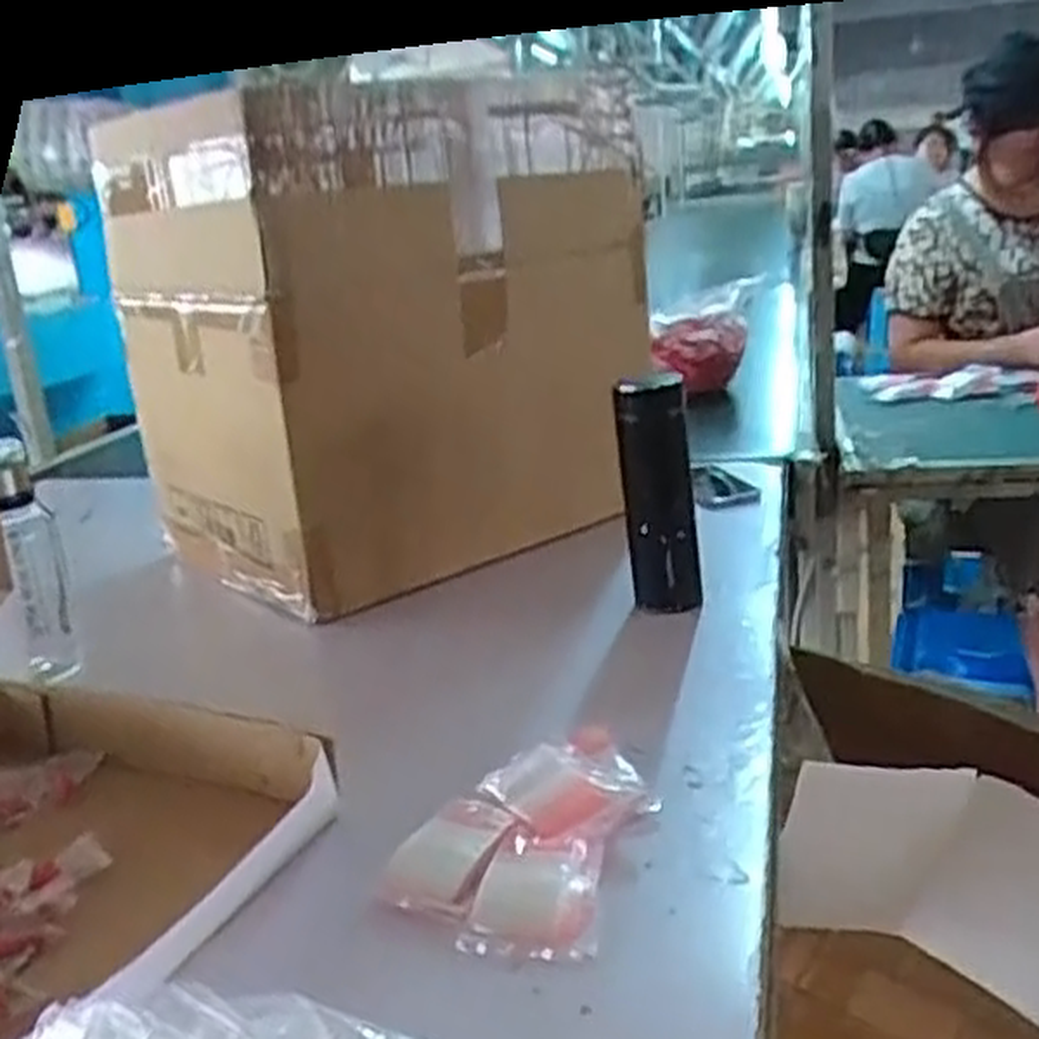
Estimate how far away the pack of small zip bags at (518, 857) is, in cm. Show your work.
Edges: (389, 905), (608, 735)
True size ≈ 17.8 cm
Size in pixels = √((608 − 389)² + (905 − 735)²) = 277 px
Focal length ≈ 1080 px
Distance = focal length × true size / size in pixels = 1080 × 17.8 / 277 = 69.4 cm
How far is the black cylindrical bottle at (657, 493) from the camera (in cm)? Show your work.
Edges: (645, 375), (669, 613)
True size ≈ 22.2 cm
Size in pixels = √((669 − 645)² + (613 − 375)²) = 239 px
Distance = focal length × true size / size in pixels = 1080 × 22.2 / 239 = 100.3 cm
